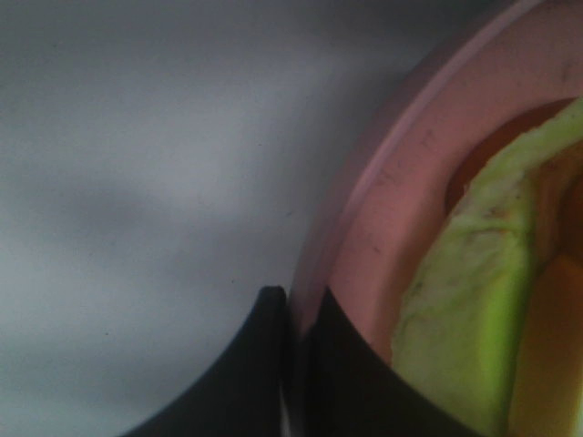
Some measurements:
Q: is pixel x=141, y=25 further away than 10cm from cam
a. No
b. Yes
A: b
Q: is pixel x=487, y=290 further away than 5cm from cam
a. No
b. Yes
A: b
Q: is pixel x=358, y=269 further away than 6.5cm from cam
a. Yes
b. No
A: a
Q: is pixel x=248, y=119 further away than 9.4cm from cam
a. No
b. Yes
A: b
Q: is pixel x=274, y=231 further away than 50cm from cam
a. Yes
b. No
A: b
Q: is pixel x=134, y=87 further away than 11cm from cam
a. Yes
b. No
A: a
